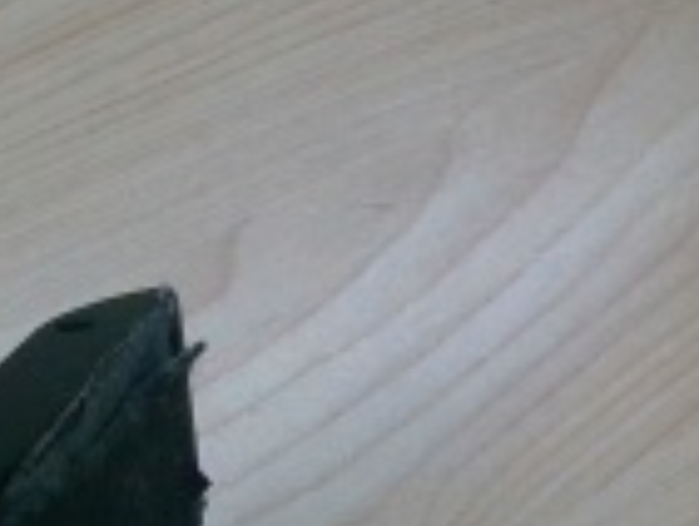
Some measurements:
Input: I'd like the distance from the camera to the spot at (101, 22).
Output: 0.253 m
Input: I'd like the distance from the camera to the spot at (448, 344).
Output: 0.207 m
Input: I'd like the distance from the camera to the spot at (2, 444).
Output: 0.080 m
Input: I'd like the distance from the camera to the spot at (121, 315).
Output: 0.102 m
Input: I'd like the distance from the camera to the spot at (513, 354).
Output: 0.206 m
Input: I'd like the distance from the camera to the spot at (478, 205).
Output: 0.225 m
